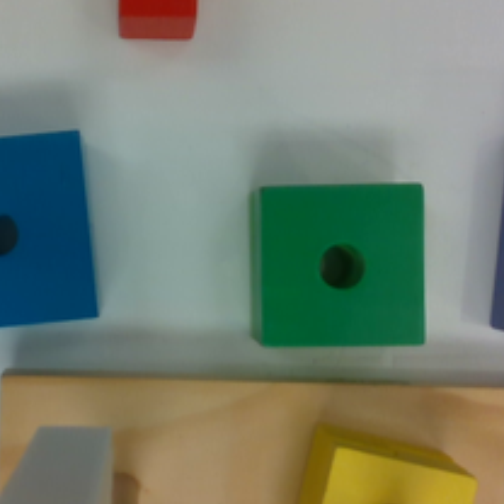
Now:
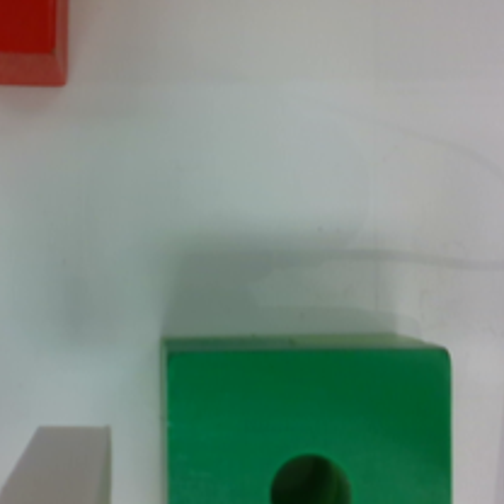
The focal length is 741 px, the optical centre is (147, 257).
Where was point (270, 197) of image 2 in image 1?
[317, 105]
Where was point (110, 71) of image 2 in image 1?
[219, 29]
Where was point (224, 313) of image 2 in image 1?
[288, 177]
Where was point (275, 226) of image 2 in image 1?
[320, 123]
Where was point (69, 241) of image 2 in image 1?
[194, 133]
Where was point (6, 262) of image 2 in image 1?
[156, 147]
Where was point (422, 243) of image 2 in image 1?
[411, 133]
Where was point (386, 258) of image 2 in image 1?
[389, 142]
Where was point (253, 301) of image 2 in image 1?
[306, 170]
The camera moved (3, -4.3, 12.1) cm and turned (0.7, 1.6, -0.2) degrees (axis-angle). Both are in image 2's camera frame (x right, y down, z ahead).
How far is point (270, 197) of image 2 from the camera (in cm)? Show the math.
Match in image 1: (317, 105)
Lens distortion: small
Corrected for the turn = (317, 105) rotated by (-0.7, -1.6, 0.2) degrees = (295, 116)
Disparity in y = 116 − 197 = -81 px
Pixels from centre = 116 − 257 = -141 px
Depth = (focal length × move down − pixels from centre × move ahead) / disparity = (741 × (-4.3) − (-141) × 12.1) / (-81) = (-3186.3 − (-1706.1)) / (-81) = -1480.2 / (-81) = 18.3 cm
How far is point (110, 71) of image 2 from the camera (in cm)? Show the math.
Match in image 1: (219, 29)
Lens distortion: small
Corrected for the turn = (219, 29) rotated by (-0.7, -1.6, 0.2) degrees = (199, 40)
Disparity in x = 199 − 110 = 89 px
Pixels from centre = 199 − 147 = 52 px
Depth = (focal length × move right − pixels from centre × move ahead) / disparity = (741 × 3 − 52 × 12.1) / 89 = (2223 − 629.2) / 89 = 1593.8 / 89 = 17.9 cm
